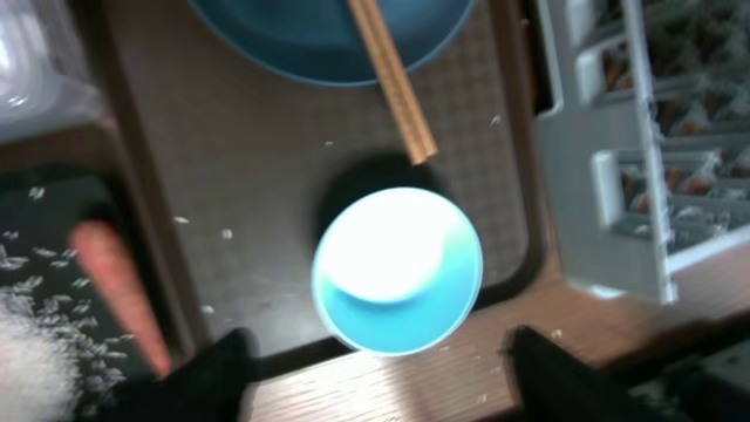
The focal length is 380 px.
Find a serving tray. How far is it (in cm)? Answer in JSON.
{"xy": [234, 176], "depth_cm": 27.5}
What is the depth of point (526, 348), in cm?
9.2
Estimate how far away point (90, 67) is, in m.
0.24
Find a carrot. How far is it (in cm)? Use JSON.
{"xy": [117, 292], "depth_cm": 24.6}
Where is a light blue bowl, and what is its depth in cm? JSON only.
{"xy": [396, 270], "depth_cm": 31.0}
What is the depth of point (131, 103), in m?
0.25
